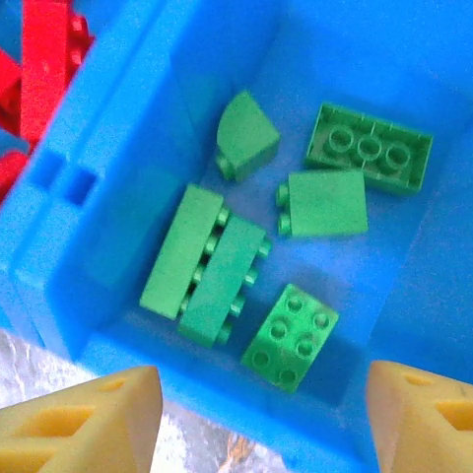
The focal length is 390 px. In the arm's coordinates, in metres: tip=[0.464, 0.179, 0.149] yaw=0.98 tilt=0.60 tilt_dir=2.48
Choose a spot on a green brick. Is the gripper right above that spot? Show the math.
Green brick: at (323, 202)
Spot straight below the gripper: (253, 339)
Offset right in the image ≈ 0.036 m
Offset up in the image ≈ 0.067 m
Image right, in the arm's axes = (cos(yaw), sin(yaw)) = (cos(0.98), sin(0.98)) = (0.557, 0.830)
Image up, in the arm's axes = (-sin(yaw), cos(yaw)) = (-0.830, 0.557)
Move = offset right · image right + offset up · image up = 0.036 · (0.557, 0.830) + 0.067 · (-0.830, 0.557) = (-0.036, 0.067) m
New position = tip + move = (0.464, 0.179) + (-0.036, 0.067) = (0.428, 0.246) m
Distance to move = √((-0.036)² + 0.067²) = 0.076 m
Lined up (within 0.02 m)? 0.076 ≥ 0.02, so no
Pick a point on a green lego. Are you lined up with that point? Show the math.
Green lego: at (282, 352)
Spot straight below the gripper: (253, 339)
Offset right in the image ≈ 0.014 m
Offset up in the image ≈ -0.006 m
Image right, in the arm's axes = (cos(yaw), sin(yaw)) = (cos(0.98), sin(0.98)) = (0.557, 0.830)
Image up, in the arm's axes = (-sin(yaw), cos(yaw)) = (-0.830, 0.557)
Move = offset right · image right + offset up · image up = 0.014 · (0.557, 0.830) + (-0.006) · (-0.830, 0.557) = (0.013, 0.008) m
New position = tip + move = (0.464, 0.179) + (0.013, 0.008) = (0.477, 0.187) m
Distance to move = √(0.013² + 0.008²) = 0.015 m
Lined up (within 0.02 m)? 0.015 < 0.02, so yes
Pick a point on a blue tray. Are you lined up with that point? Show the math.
Blue tray: at (454, 288)
Spot straight below the gripper: (253, 339)
Offset right in the image ≈ 0.085 m
Offset up in the image ≈ 0.023 m
Image right, in the arm's axes = (cos(yaw), sin(yaw)) = (cos(0.98), sin(0.98)) = (0.557, 0.830)
Image up, in the arm's axes = (-sin(yaw), cos(yaw)) = (-0.830, 0.557)
Move = offset right · image right + offset up · image up = 0.085 · (0.557, 0.830) + 0.023 · (-0.830, 0.557) = (0.028, 0.083) m
New position = tip + move = (0.464, 0.179) + (0.028, 0.083) = (0.492, 0.262) m
Distance to move = √(0.028² + 0.083²) = 0.088 m
Lined up (within 0.02 m)? 0.088 ≥ 0.02, so no
